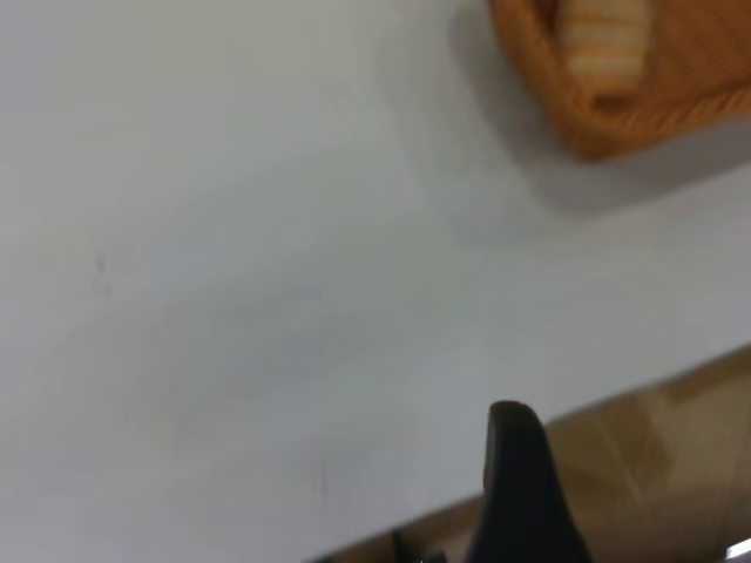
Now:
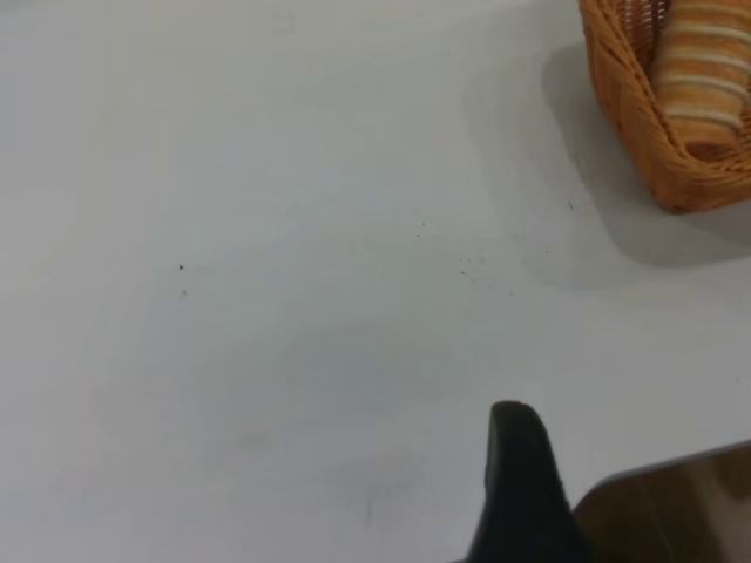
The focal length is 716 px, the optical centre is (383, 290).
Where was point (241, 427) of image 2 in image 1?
[186, 420]
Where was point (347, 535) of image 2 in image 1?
[305, 511]
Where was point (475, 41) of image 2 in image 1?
[379, 0]
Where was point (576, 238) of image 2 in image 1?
[496, 196]
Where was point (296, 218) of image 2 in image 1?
[217, 201]
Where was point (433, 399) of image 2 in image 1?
[374, 369]
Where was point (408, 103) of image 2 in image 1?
[318, 71]
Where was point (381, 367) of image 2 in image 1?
[321, 344]
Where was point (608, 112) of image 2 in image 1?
[516, 66]
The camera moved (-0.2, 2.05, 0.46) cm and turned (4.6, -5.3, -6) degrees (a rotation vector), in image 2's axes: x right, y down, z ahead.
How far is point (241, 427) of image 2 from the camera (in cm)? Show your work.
Match in image 1: (186, 420)
Lens distortion: small
With the camera's turn undone = (186, 420) rotated by (-4.6, 5.3, 6) degrees = (238, 459)
Shift in y = 459 - 427 = 32 px
Pixels from centre = 459 - 290 = 169 px
Depth = (focal length · move down - pixels from centre · move ahead) / shift = (716 · 2.05 - 169 · 0.46) / 32 = (1467.8 - 77.74) / 32 = 1390.06 / 32 = 43.4 cm
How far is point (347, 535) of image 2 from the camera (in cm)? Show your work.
Match in image 1: (305, 511)
Lens distortion: small
With the camera's turn undone = (305, 511) rotated by (-4.6, 5.3, 6) degrees = (344, 568)
Shift in y = 568 - 535 = 33 px
Pixels from centre = 568 - 290 = 278 px
Depth = (focal length · move down - pixels from centre · move ahead) / shift = (716 · 2.05 - 278 · 0.46) / 33 = (1467.8 - 127.88) / 33 = 1339.92 / 33 = 40.6 cm
